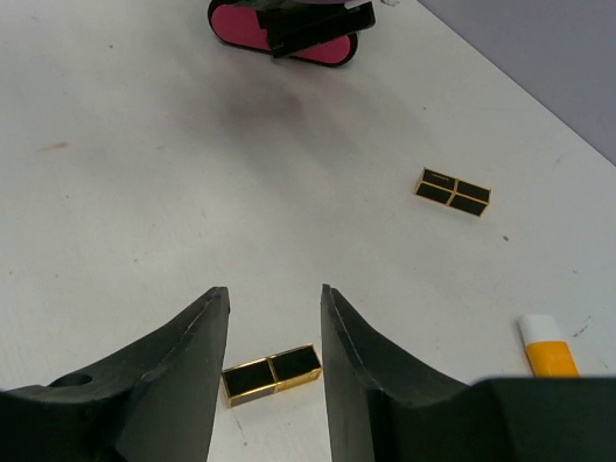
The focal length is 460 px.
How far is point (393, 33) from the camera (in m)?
0.679
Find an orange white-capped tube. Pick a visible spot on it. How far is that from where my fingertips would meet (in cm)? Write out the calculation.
Where the fingertips would meet: at (273, 299), depth: about 14.9 cm
Orange white-capped tube: at (547, 351), depth: about 37.9 cm
Ahead = object depth - fingertip depth = 37.9 - 14.9 = 23.0 cm
Right of the fingertips: about 21.9 cm
Down from the fingertips: about 7.0 cm
Distance = sqrt(ahead^2 + right^2 + down^2) = sqrt(23.0^2 + 21.9^2 + 7.0^2) = 32.5 cm
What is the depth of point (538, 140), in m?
0.571
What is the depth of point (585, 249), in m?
0.476
